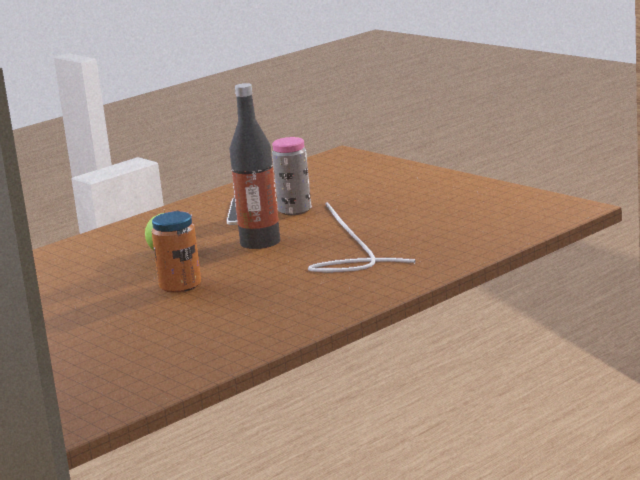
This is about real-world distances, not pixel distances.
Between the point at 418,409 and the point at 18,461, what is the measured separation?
215.3cm

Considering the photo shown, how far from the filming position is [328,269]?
2559 mm

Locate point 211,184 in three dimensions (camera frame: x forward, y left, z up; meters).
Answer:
(6.291, 0.466, 0.238)

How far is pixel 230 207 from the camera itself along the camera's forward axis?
2.93 m

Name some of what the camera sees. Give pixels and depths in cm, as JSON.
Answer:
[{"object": "jar", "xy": [175, 252], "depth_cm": 250.4}]

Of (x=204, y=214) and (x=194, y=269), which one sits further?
(x=204, y=214)

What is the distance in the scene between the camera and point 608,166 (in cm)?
603.1

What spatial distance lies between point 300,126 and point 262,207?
439.7 centimetres

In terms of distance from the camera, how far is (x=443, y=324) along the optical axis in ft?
15.25

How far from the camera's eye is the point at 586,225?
2.69m

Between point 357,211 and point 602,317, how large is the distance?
76.03 inches

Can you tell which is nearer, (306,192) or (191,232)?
(191,232)

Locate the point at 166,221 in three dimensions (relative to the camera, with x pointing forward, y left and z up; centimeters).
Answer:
(250.4, 26.2, 3.2)

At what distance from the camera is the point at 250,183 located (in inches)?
104.94

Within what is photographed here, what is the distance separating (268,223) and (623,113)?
436.3 cm

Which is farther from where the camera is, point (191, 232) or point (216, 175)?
point (216, 175)

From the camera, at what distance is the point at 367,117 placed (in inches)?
279.49

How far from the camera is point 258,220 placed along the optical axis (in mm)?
2689
